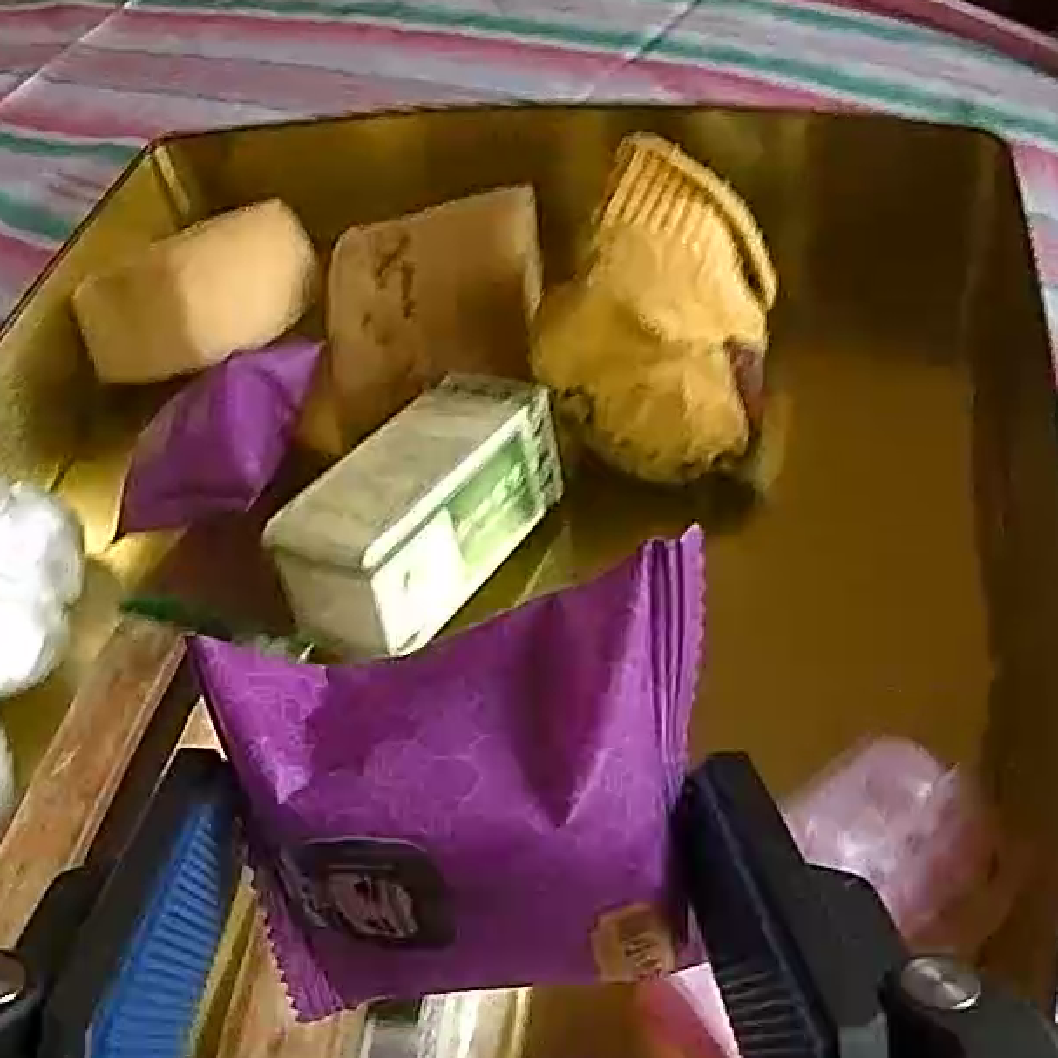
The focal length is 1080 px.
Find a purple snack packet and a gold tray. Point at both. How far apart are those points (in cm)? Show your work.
Purple snack packet: at (459, 814), depth ≈ 10.4 cm
Gold tray: at (895, 588), depth ≈ 23.9 cm
Offset in the image plane ≈ 10.3 cm
Depth offset = 23.9 − 10.4 = 13.5 cm
Distance = √(offset in the image plane² + depth offset²) = √(10.3² + 13.5²) = 17.0 cm
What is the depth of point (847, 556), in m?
0.247
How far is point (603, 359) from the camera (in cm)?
24.6
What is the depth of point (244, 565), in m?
0.285
